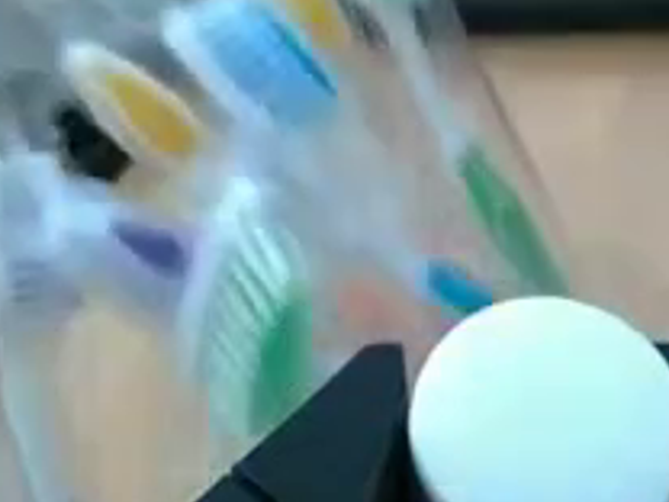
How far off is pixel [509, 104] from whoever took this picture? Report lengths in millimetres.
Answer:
398 mm
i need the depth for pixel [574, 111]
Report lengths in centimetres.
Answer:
38.3 cm
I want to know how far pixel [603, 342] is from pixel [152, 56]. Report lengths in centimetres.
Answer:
11.3 cm
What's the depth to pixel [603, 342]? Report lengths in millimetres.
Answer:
89 mm
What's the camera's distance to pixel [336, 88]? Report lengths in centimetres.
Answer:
18.5 cm
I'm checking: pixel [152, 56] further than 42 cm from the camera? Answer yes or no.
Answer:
no
